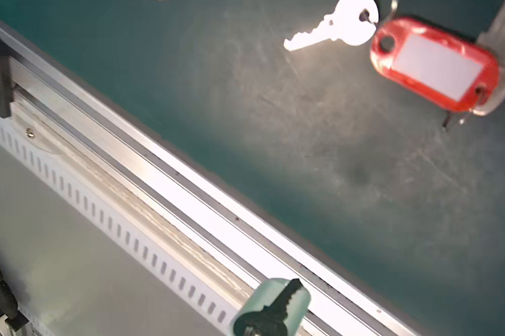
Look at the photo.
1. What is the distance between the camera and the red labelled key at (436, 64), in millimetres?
135 millimetres.
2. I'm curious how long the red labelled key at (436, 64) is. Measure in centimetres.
5.0 centimetres.
